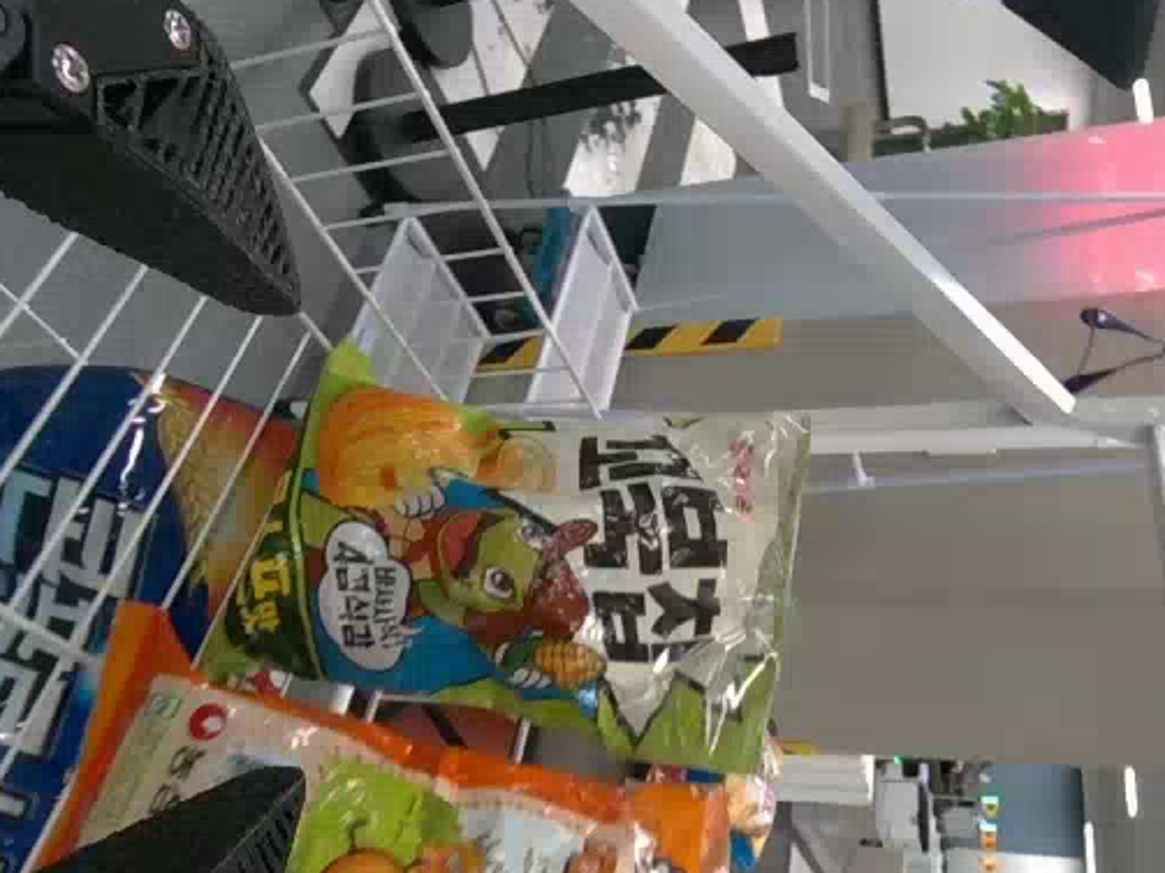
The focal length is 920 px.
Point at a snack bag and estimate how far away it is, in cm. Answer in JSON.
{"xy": [557, 575], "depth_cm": 33.2}
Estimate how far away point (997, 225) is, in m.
1.909
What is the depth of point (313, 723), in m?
0.284
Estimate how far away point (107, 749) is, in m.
0.281
